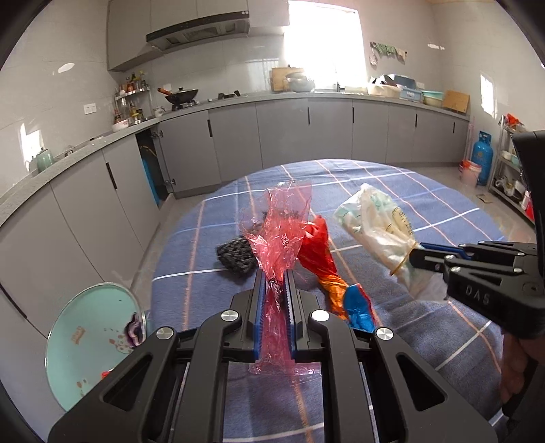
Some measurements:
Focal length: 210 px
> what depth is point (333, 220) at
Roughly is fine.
Around 0.31 metres.
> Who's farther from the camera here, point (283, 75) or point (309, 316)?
Point (283, 75).
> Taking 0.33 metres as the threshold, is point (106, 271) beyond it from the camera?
Yes.
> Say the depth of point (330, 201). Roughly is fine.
Around 0.35 metres.
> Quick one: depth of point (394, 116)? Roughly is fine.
Around 1.63 metres.
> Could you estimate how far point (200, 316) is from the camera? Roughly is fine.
Around 0.18 metres.
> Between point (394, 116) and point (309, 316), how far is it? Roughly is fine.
Around 2.25 metres.
